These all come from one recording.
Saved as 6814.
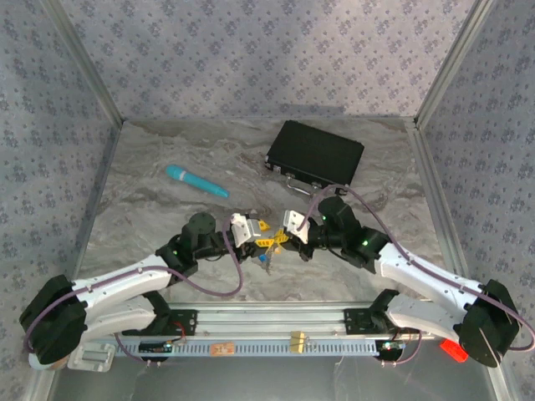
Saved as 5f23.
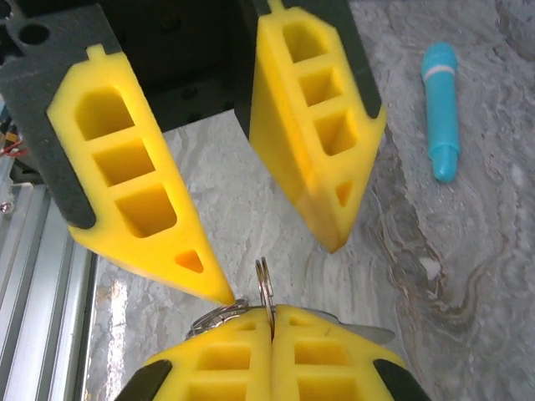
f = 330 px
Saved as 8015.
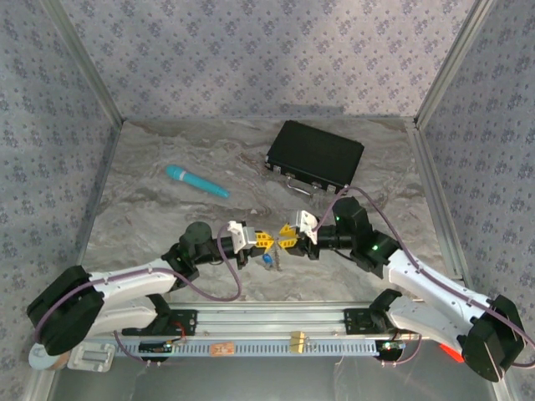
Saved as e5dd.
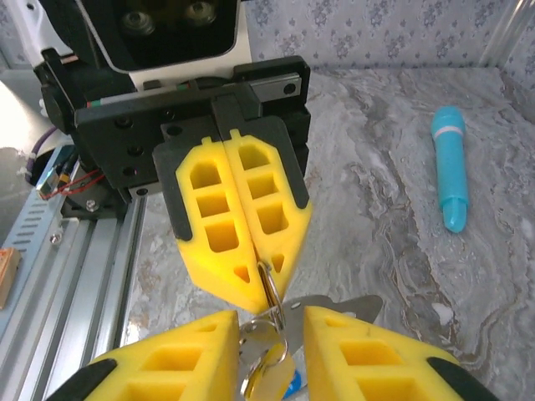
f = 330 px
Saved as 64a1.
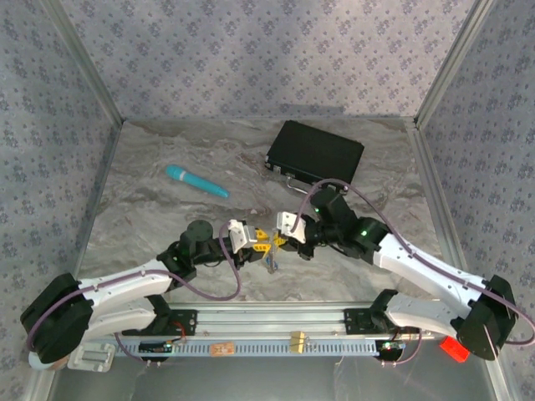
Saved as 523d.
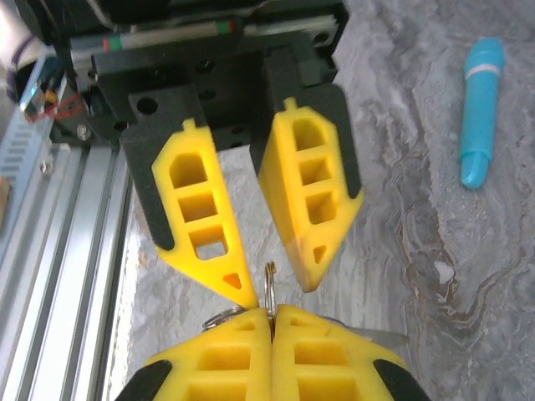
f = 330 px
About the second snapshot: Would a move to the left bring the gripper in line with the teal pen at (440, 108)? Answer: Nope.
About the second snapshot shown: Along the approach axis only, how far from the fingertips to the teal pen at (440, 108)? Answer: 12.8 inches.
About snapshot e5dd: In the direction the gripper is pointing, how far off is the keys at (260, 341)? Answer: 0.4 inches.
